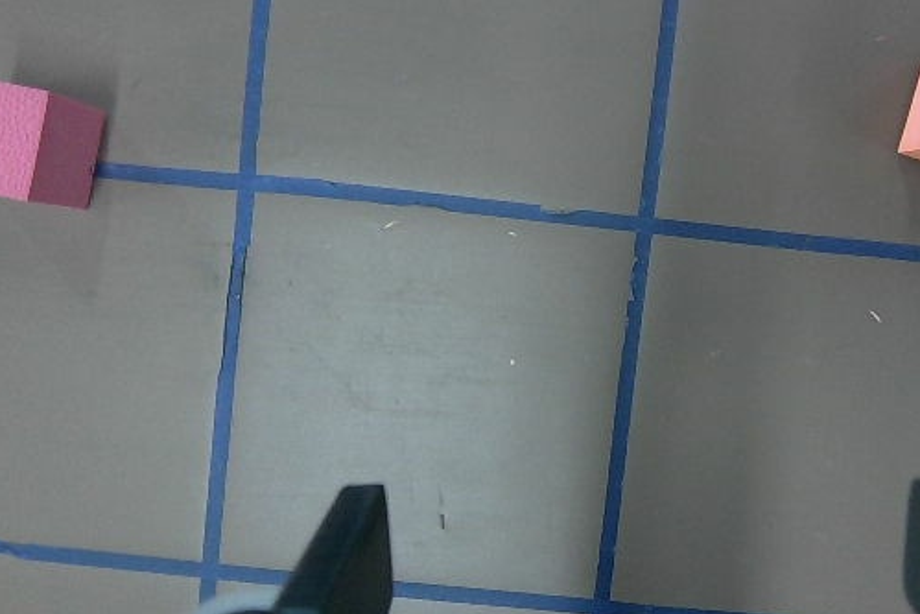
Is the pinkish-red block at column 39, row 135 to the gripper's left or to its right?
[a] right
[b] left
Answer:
[b]
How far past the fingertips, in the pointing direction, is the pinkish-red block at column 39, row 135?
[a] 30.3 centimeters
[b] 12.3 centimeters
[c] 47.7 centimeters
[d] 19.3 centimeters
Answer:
[a]
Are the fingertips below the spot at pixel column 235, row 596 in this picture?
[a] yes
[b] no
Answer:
[b]
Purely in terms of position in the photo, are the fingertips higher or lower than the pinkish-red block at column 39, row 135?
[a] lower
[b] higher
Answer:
[a]
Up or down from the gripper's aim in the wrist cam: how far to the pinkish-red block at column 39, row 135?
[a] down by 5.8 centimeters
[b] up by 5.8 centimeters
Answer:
[b]
